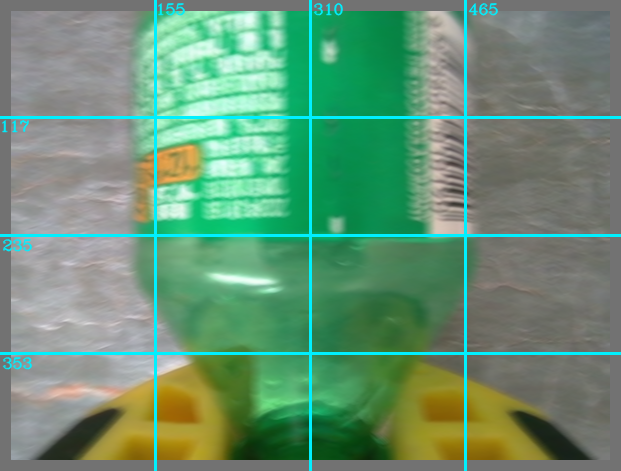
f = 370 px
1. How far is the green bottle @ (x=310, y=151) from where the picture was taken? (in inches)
2.3 inches
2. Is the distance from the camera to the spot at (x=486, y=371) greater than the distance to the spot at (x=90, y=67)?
no
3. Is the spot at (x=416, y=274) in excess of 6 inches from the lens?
no
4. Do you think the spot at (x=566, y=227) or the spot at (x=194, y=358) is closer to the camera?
the spot at (x=194, y=358)
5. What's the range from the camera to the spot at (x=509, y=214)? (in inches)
4.9 inches
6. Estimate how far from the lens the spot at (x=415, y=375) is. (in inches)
3.0 inches
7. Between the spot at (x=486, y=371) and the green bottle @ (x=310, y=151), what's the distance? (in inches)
4.1 inches
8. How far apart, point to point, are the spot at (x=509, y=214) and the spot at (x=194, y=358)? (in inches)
4.3 inches
